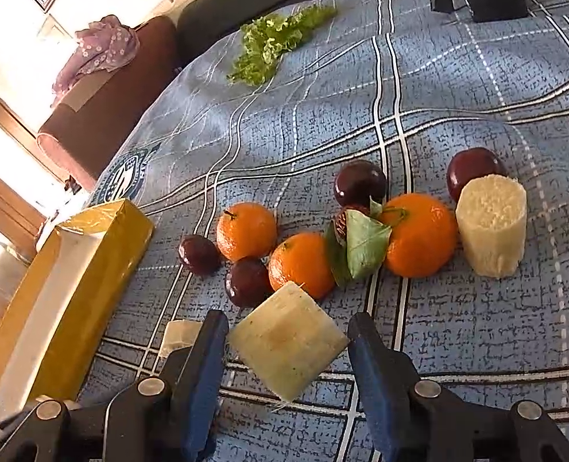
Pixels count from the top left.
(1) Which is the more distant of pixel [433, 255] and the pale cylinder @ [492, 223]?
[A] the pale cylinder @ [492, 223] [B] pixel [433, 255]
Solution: [B] pixel [433, 255]
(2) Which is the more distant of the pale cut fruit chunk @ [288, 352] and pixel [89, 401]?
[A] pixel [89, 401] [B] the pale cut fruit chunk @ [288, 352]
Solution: [A] pixel [89, 401]
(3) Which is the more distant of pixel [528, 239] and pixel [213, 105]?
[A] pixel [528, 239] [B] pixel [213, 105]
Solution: [B] pixel [213, 105]
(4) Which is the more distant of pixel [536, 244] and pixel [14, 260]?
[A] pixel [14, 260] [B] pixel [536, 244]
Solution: [A] pixel [14, 260]
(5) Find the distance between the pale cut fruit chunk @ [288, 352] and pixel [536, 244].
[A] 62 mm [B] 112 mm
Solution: [B] 112 mm
